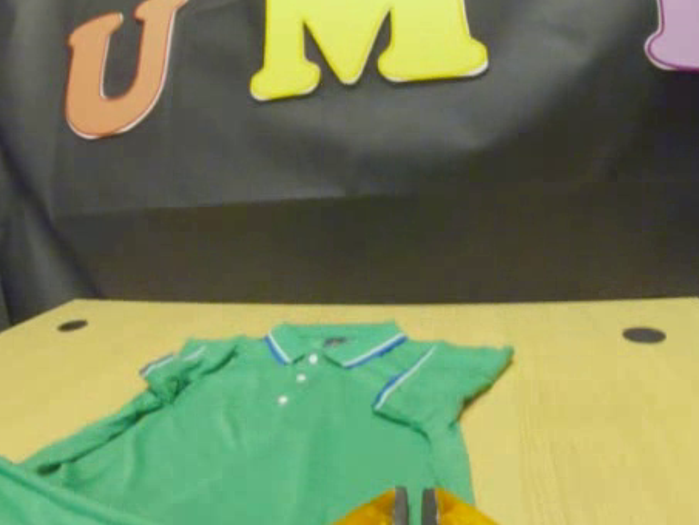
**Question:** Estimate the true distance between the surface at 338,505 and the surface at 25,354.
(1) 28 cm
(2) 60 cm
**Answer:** 2

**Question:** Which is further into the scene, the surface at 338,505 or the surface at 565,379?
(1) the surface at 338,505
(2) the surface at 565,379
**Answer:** 2

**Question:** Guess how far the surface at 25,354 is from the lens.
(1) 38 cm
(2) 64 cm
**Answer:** 2

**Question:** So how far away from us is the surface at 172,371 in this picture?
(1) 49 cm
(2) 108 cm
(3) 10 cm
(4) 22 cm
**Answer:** 1

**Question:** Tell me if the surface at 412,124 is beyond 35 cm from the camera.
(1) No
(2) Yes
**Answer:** 2

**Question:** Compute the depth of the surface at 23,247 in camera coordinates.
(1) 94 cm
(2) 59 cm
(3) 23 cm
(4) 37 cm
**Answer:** 1

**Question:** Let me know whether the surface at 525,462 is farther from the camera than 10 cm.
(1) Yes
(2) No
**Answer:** 1

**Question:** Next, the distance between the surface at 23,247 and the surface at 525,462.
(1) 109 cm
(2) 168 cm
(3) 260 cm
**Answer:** 1

